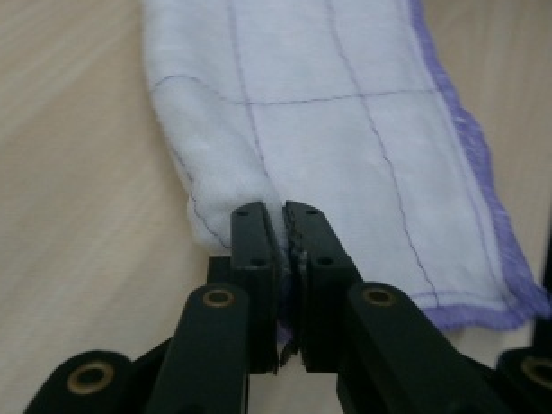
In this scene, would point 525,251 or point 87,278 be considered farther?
point 525,251

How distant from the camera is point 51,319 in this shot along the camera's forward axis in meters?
0.10

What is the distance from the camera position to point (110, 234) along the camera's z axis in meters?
0.12

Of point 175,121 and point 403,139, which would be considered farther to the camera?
point 403,139

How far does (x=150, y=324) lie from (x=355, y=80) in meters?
0.12

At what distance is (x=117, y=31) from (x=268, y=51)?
0.07m

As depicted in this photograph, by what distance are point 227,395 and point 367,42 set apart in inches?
6.65

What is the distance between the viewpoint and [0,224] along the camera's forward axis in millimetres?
111

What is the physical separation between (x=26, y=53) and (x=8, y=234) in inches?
3.03

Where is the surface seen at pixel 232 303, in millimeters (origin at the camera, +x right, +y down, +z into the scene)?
(-8, 17, 68)

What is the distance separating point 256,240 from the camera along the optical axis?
0.09m

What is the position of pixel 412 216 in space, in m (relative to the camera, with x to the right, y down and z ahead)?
(0.044, 0.003, 0.131)

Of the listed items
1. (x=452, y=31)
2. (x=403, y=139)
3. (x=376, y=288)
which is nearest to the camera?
(x=376, y=288)

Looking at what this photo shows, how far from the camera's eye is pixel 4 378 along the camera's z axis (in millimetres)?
94

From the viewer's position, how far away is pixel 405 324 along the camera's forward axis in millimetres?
64

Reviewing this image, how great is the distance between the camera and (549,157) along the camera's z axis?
0.19 metres

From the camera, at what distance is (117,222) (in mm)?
121

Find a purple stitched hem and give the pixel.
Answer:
(482, 153)
